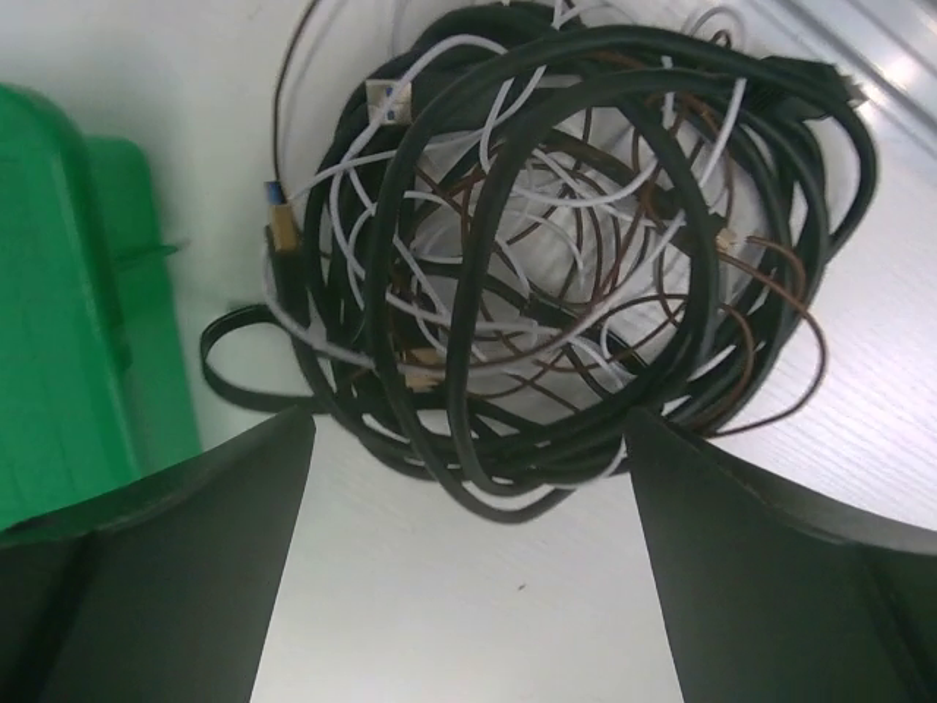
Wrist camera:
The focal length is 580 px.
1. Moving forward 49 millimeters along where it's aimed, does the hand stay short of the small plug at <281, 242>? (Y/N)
Y
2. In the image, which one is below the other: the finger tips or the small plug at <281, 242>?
the finger tips
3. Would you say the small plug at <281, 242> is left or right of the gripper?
left
